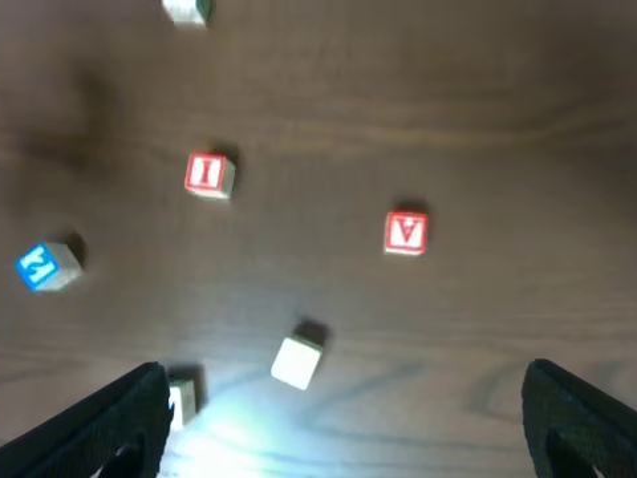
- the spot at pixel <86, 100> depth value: 41.0 cm.
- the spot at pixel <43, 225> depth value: 40.0 cm.
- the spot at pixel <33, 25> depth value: 42.5 cm.
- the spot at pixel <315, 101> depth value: 38.7 cm.
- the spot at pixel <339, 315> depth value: 36.3 cm.
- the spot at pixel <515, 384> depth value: 34.2 cm.
